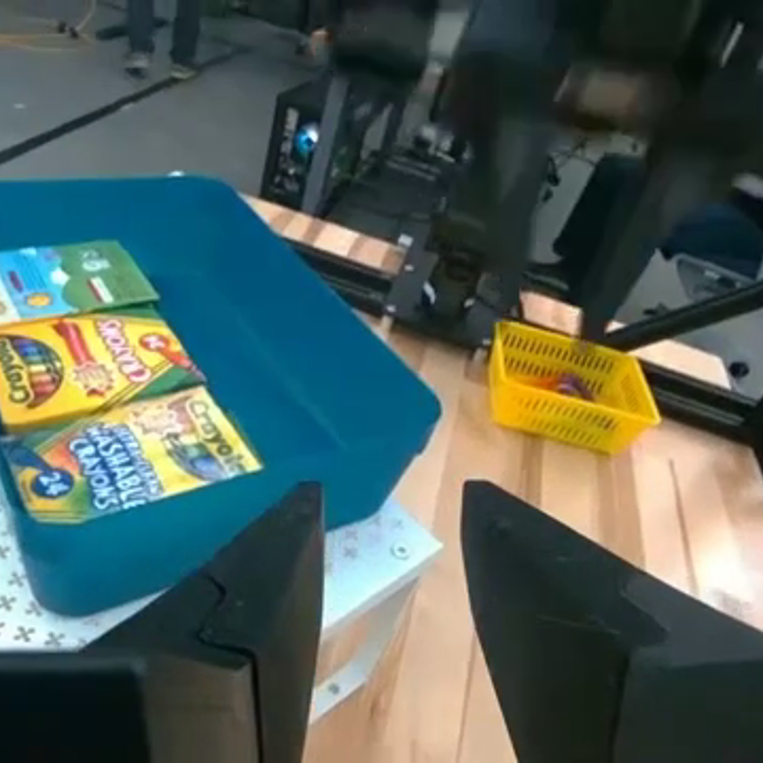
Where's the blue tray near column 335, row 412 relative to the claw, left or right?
left
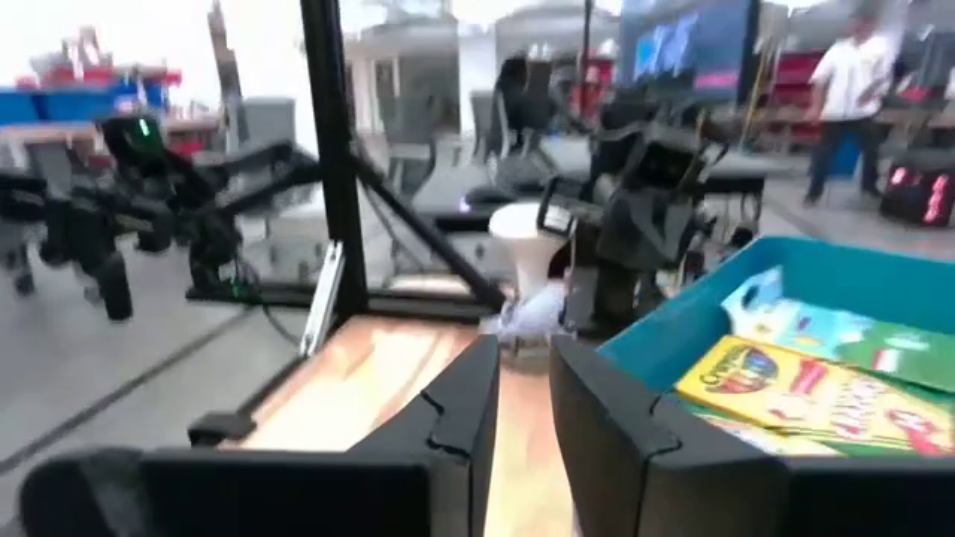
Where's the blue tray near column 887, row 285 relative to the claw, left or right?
right
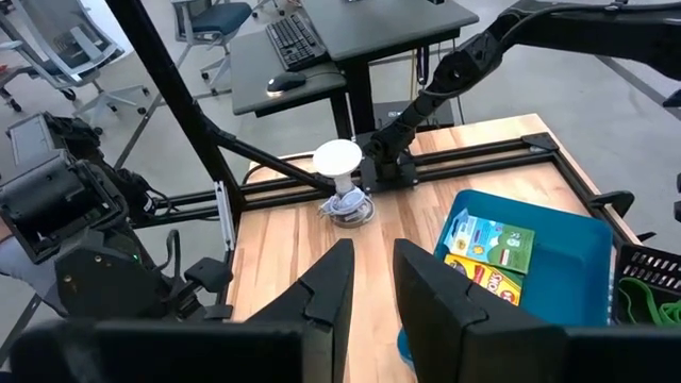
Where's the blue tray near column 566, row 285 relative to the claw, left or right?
right
